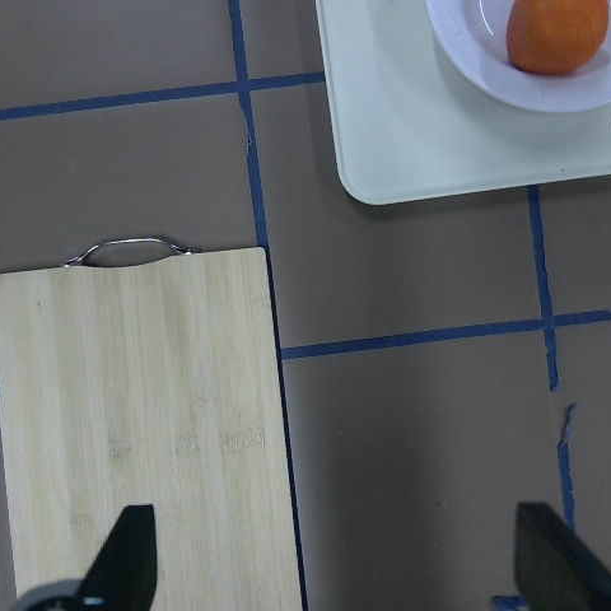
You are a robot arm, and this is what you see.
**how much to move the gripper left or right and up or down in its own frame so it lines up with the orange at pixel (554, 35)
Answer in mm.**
You'd move 192 millimeters right and 233 millimeters up.

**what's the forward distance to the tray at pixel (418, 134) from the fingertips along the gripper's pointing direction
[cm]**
37.7 centimeters forward.

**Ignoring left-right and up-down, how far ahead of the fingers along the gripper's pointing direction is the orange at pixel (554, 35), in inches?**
The orange at pixel (554, 35) is 12.7 inches ahead.

